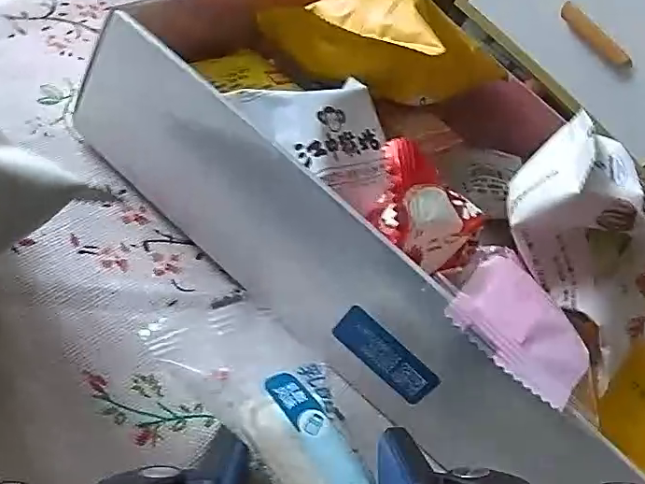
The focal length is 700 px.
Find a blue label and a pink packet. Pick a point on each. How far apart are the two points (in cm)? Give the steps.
Blue label: pixel (401, 370), depth ≈ 18.6 cm
Pink packet: pixel (500, 307), depth ≈ 17.4 cm
Gap in the image plane ≈ 3.0 cm
Depth gap = 18.6 - 17.4 = 1.2 cm
Total distance = √(gap in the image plane² + depth gap²) = √(3.0² + 1.2²) = 3.2 cm
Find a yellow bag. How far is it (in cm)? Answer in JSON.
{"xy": [401, 46], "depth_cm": 23.1}
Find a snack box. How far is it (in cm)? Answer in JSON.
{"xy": [241, 197], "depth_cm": 18.9}
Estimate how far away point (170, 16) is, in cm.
21.0
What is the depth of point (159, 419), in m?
0.16
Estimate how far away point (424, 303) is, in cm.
17.4
